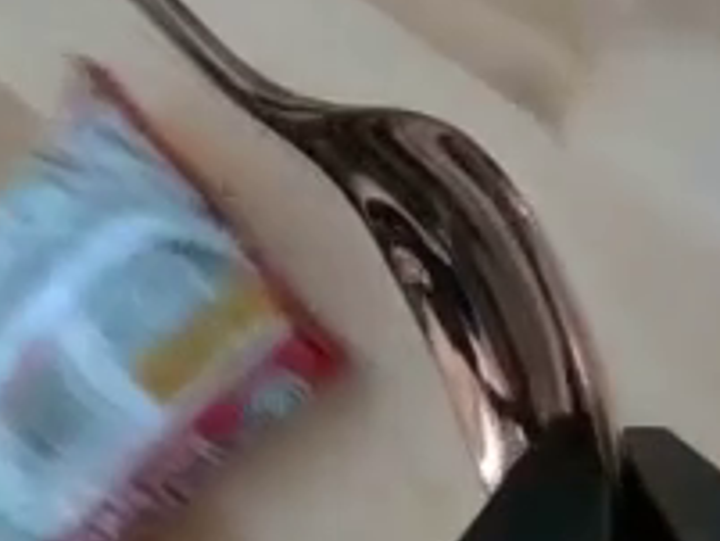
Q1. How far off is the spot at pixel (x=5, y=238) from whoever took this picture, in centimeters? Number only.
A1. 32.6

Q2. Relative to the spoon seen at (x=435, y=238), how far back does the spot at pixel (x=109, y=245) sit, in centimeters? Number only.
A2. 18.0

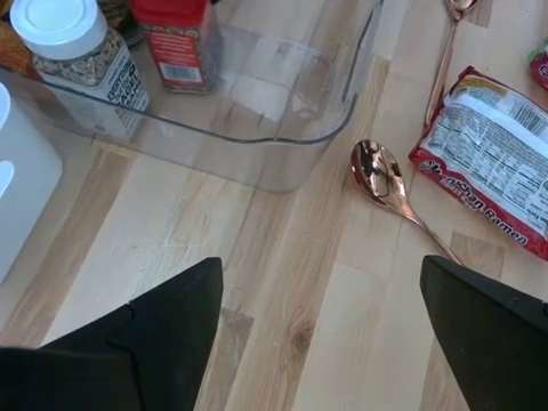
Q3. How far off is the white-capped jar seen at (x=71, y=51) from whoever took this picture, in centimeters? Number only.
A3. 20.8

